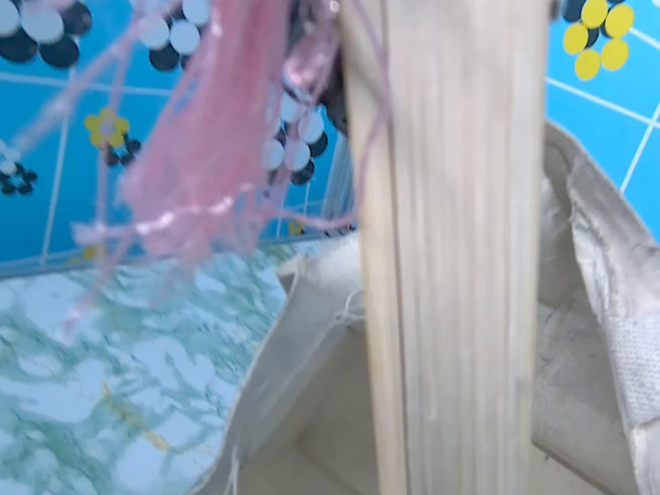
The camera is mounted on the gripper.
Between pixel <61, 476> and pixel <79, 40>, the one closer to the camera is pixel <61, 476>.
The distance from pixel <21, 412> to pixel <61, 476> is 7.4 cm.
Between pixel <591, 17> and pixel <460, 143>, the more distant from the lens is pixel <591, 17>.
In this image, the depth of pixel <605, 66> is roughly 57.0 cm.
distance from pixel <605, 66> to pixel <79, 40> is roughly 58.3 cm
Along the camera's viewing axis, pixel <21, 412> is 47.8 cm out.
